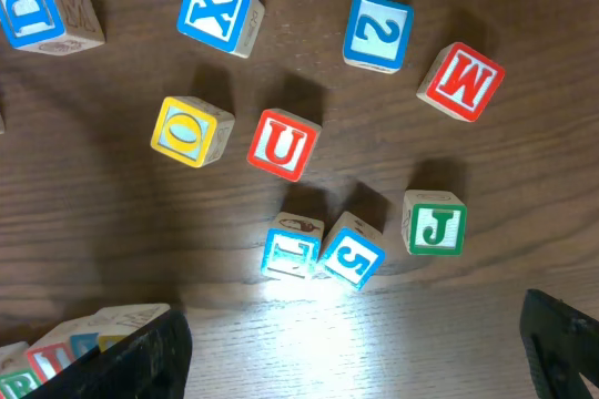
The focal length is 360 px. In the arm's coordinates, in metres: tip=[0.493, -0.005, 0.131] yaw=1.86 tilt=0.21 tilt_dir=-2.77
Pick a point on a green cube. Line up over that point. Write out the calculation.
Green cube: pixel (434, 214)
Spot straight below the gripper: (349, 209)
Offset right in the picture ≈ 0.046 m
Offset up in the picture ≈ 0.004 m
Picture right, in the arm's axes = (cos(yaw), sin(yaw)) = (cos(1.86), sin(1.86)) = (-0.285, 0.958)
Picture up, in the arm's axes = (-sin(yaw), cos(yaw)) = (-0.958, -0.285)
Move = offset right × picture right + offset up × picture up = 0.046 × (-0.285, 0.958) + 0.004 × (-0.958, -0.285) = (-0.017, 0.043) m
Goal = tip + move = (0.493, -0.005) + (-0.017, 0.043) = (0.476, 0.038) m
Length of the move = √((-0.017)² + 0.043²) = 0.046 m
Lined up before moving (within 0.02 m)? 0.046 ≥ 0.02, so no
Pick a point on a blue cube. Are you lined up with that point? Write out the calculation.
Blue cube: pixel (220, 22)
Spot straight below the gripper: (349, 209)
Offset right in the picture ≈ -0.063 m
Offset up in the picture ≈ 0.101 m
Picture right, in the arm's axes = (cos(yaw), sin(yaw)) = (cos(1.86), sin(1.86)) = (-0.285, 0.958)
Picture up, in the arm's axes = (-sin(yaw), cos(yaw)) = (-0.958, -0.285)
Move = offset right × picture right + offset up × picture up = -0.063 × (-0.285, 0.958) + 0.101 × (-0.958, -0.285) = (-0.079, -0.089) m
Goal = tip + move = (0.493, -0.005) + (-0.079, -0.089) = (0.414, -0.094) m
Length of the move = √((-0.079)² + (-0.089)²) = 0.119 m
Lined up (within 0.02 m)? 0.119 ≥ 0.02, so no
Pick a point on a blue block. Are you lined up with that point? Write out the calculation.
Blue block: pixel (381, 22)
Spot straight below the gripper: (349, 209)
Offset right in the picture ≈ 0.015 m
Offset up in the picture ≈ 0.100 m
Picture right, in the arm's axes = (cos(yaw), sin(yaw)) = (cos(1.86), sin(1.86)) = (-0.285, 0.958)
Picture up, in the arm's axes = (-sin(yaw), cos(yaw)) = (-0.958, -0.285)
Move = offset right × picture right + offset up × picture up = 0.015 × (-0.285, 0.958) + 0.100 × (-0.958, -0.285) = (-0.100, -0.014) m
Goal = tip + move = (0.493, -0.005) + (-0.100, -0.014) = (0.393, -0.019) m
Length of the move = √((-0.100)² + (-0.014)²) = 0.101 m
Lined up (within 0.02 m)? 0.101 ≥ 0.02, so no
